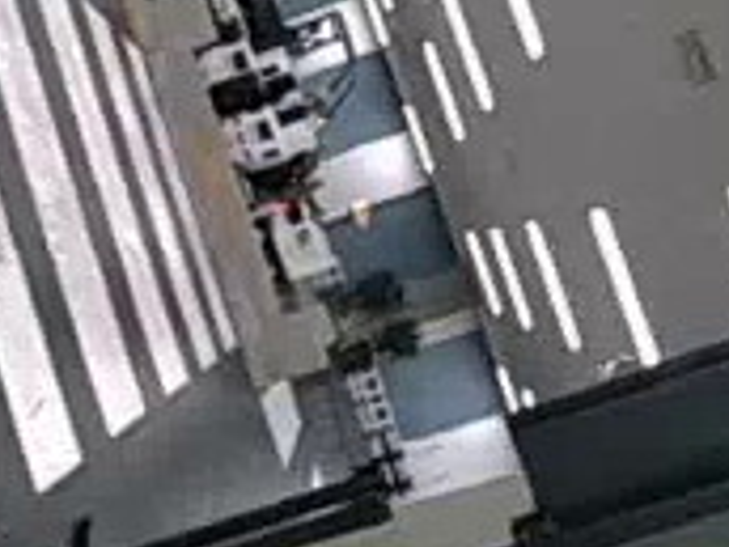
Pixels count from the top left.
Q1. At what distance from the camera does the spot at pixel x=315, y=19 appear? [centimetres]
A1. The spot at pixel x=315, y=19 sits about 1249 centimetres away.

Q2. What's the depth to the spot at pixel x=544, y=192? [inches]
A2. Roughly 324 inches from the viewpoint.

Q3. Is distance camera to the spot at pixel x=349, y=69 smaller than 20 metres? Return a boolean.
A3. true

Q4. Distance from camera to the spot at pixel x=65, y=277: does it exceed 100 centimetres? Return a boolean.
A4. true

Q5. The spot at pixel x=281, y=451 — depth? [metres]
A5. It's roughly 6.78 metres from the lens.

